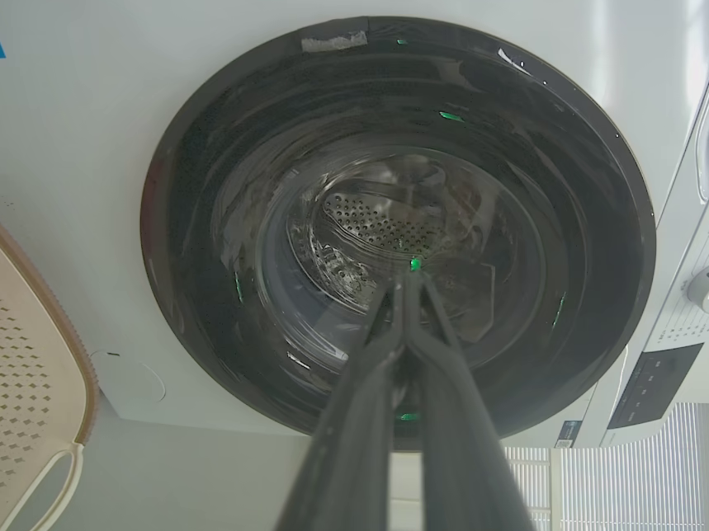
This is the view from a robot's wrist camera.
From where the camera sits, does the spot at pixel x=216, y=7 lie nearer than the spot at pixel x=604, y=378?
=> yes
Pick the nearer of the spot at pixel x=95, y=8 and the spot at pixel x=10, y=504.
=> the spot at pixel x=95, y=8
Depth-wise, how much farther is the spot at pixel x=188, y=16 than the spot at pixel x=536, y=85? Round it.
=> 5 cm
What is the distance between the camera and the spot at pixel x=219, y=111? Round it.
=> 34 cm
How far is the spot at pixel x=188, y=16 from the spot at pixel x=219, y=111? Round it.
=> 8 cm
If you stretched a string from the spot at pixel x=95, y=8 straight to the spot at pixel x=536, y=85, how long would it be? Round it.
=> 36 cm
